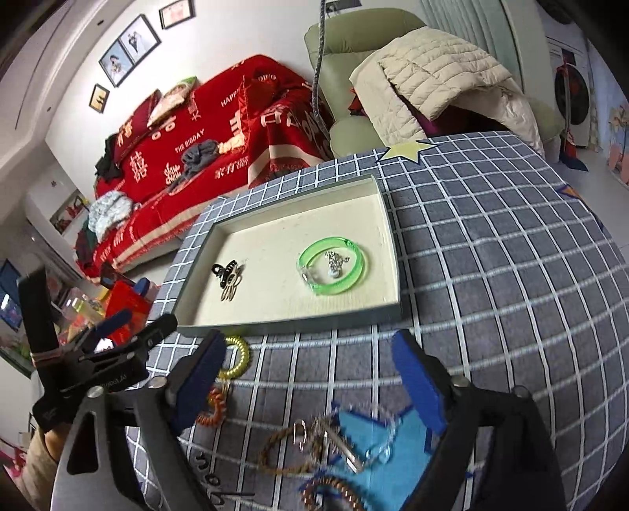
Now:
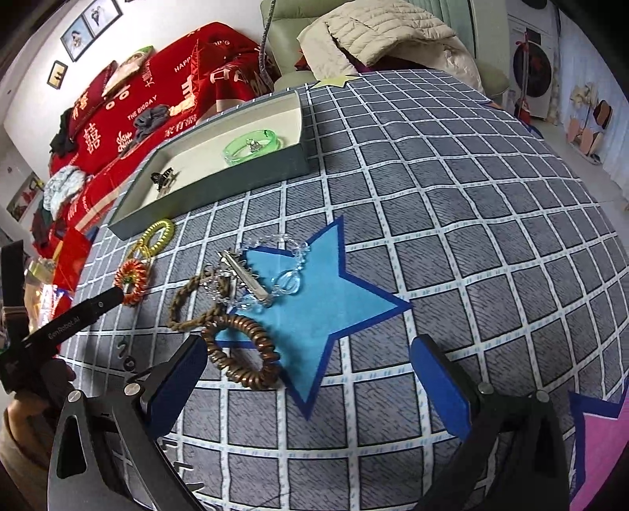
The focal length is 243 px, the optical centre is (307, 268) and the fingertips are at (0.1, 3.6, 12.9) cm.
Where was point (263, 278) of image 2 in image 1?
[357, 446]
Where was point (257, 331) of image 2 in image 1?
[348, 491]
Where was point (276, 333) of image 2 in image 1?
[365, 491]
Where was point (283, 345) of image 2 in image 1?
[370, 500]
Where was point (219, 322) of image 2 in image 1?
[316, 482]
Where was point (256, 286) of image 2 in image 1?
[351, 455]
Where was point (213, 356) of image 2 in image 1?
[306, 501]
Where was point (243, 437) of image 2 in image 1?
out of view
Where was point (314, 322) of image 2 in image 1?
[397, 485]
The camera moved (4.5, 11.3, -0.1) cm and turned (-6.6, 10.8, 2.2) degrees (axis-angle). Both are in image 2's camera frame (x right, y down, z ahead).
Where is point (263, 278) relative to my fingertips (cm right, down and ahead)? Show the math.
Same point in image 1: (357, 446)
Lens distortion: too large to triangulate
Estimated depth ≈ 17.3 cm
Right of the camera = (x − centre x) × depth ÷ focal length = (263 − 307) × 17.3 ÷ 243 = -3.1 cm
Down from the camera = (y − centre y) × depth ÷ focal length = (278 − 268) × 17.3 ÷ 243 = 0.7 cm
Offset = (right, down, depth) − fingertips = (-3.1, 0.7, 17.3) − (0.1, 3.6, 12.9) = (-3.2, -2.9, 4.4) cm
Would closing now pinch that exact spot? no
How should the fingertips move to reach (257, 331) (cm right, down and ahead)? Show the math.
Same point in image 1: (348, 491)
Lens distortion: too large to triangulate
Estimated depth ≈ 13.7 cm
Right of the camera ≈ -2.9 cm
Down from the camera ≈ 3.7 cm
Offset = (right, down, depth) − fingertips = (-2.9, 3.7, 13.7) − (0.1, 3.6, 12.9) = (-3.0, 0.1, 0.8) cm
Would closing now pinch that exact spot? maybe
